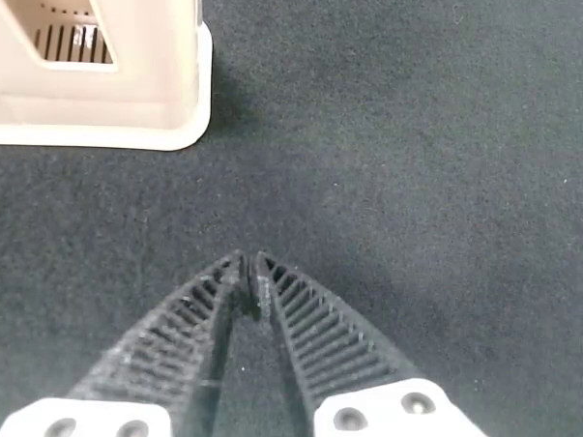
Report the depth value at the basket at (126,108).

approximately 15.4 centimeters

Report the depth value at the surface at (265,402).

approximately 16.2 centimeters

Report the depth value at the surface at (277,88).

approximately 19.5 centimeters

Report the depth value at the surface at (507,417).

approximately 17.4 centimeters

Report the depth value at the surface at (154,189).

approximately 17.5 centimeters

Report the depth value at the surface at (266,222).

approximately 17.9 centimeters

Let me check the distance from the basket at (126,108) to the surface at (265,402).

approximately 11.7 centimeters

